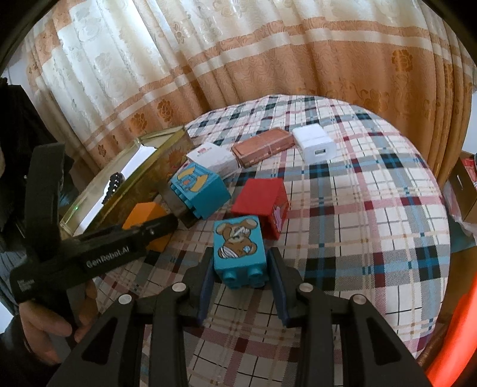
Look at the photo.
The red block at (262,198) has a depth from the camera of 13.4 cm.
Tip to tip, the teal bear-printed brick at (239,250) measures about 4.6 cm.
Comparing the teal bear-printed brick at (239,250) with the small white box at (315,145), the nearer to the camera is the teal bear-printed brick.
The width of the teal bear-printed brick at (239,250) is 3.1 cm.
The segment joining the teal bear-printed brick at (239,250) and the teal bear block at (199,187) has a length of 8.9 cm.
